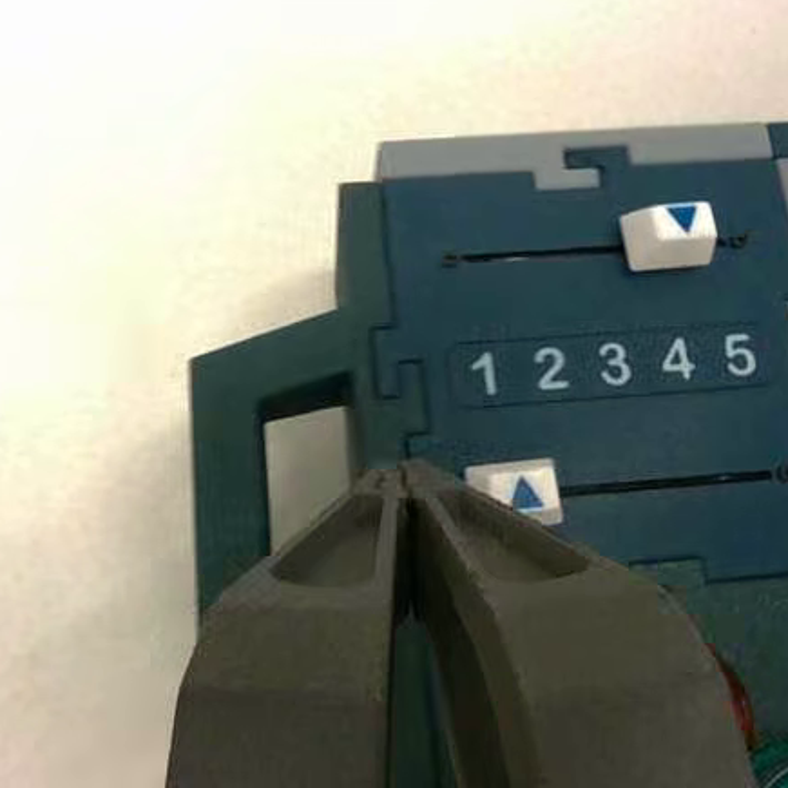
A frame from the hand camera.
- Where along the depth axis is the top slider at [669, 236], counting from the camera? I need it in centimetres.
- Maybe 17.2 centimetres.
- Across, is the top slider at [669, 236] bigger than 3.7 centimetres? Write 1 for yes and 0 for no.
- 0
